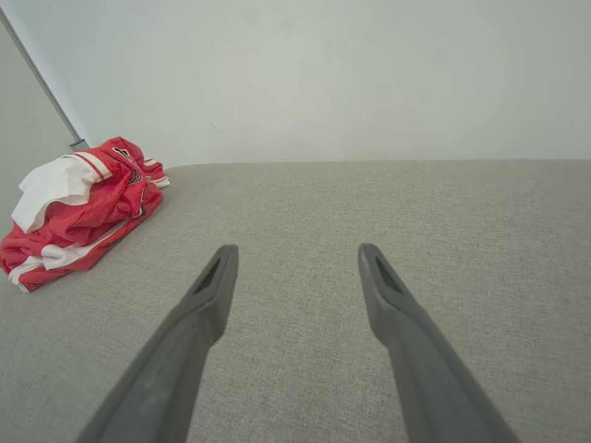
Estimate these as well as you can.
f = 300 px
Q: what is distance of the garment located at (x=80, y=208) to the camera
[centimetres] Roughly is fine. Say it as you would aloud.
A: Thirty-five centimetres
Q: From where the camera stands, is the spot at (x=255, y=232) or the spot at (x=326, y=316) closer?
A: The spot at (x=326, y=316)
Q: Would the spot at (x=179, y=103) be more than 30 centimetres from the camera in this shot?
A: Yes
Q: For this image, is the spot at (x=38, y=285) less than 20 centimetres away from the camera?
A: No
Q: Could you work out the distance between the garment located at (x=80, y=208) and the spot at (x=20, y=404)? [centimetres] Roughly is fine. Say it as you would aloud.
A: Nineteen centimetres
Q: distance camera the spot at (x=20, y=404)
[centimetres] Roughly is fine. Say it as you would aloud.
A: Twenty-four centimetres
